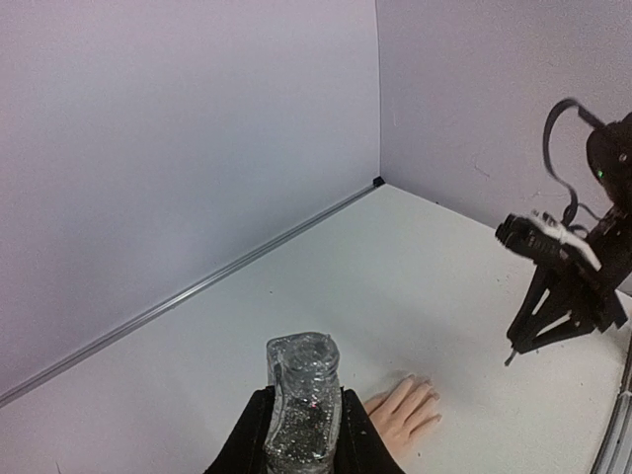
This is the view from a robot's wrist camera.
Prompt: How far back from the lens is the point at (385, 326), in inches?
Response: 20.5in or so.

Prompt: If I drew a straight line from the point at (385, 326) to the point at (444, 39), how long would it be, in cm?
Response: Somewhere around 61.1cm.

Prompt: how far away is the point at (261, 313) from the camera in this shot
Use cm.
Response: About 57.1cm from the camera.

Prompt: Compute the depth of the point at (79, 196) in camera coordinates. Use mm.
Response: 447mm.

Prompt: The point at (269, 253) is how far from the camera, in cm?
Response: 71.0cm or so.

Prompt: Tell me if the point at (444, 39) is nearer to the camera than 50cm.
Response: No.

